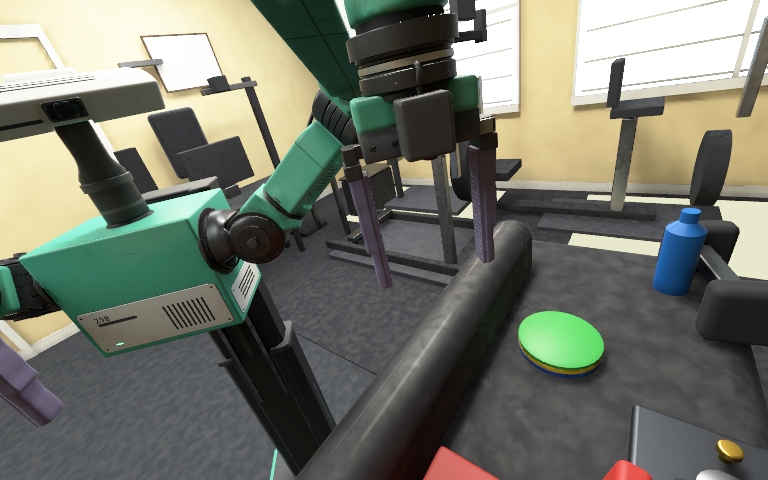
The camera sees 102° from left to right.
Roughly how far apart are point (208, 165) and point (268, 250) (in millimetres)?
2460

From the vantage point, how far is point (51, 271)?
465 mm

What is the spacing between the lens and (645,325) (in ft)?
2.40

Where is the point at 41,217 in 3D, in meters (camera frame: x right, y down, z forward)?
(-2.780, -0.183, 2.532)

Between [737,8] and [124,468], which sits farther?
[737,8]

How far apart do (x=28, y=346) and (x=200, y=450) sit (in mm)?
2235

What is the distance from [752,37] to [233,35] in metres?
4.50

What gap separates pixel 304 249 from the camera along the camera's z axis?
3.29 m

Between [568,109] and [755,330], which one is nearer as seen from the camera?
[755,330]

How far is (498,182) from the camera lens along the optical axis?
3690 mm

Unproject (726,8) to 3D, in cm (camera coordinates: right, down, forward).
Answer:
(233.8, -158.0, 212.9)

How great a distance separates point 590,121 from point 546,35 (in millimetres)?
870

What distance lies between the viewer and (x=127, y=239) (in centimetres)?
46.0

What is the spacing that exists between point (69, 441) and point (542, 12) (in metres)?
4.55

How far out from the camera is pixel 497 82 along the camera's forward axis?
3.18 metres

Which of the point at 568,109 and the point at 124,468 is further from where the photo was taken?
the point at 568,109

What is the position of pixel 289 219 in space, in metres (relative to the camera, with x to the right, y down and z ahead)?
(-0.152, -0.033, 0.500)

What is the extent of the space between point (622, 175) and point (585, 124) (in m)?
0.82

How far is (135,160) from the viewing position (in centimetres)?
231.5

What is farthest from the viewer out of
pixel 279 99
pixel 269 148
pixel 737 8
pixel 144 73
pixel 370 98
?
pixel 279 99

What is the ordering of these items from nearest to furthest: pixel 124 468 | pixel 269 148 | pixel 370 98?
pixel 370 98 → pixel 124 468 → pixel 269 148

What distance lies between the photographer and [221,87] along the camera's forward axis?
2.71 metres

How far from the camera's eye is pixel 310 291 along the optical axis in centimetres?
258.1
